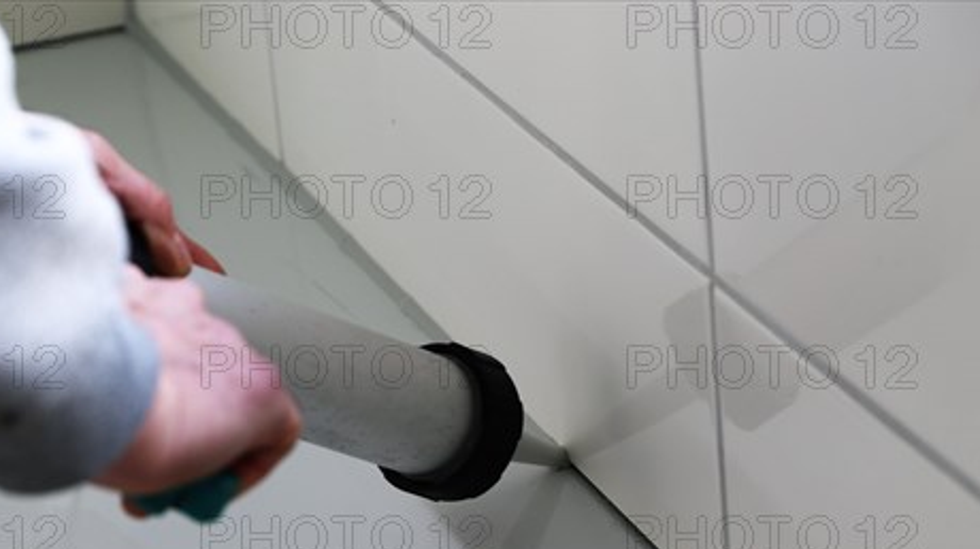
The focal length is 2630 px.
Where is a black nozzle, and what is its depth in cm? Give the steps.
Pixel: (480, 437)
Endpoints: (450, 501), (497, 360)
Size in the image = √((497 − 450)² + (501 − 360)²) = 149 px
True size ≈ 5.6 cm
Distance from the camera = focal length × true size / size in the image = 2630 × 5.6 / 149 = 98.8 cm
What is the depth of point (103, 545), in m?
1.118
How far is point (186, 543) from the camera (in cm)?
110.7
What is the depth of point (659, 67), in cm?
90.0
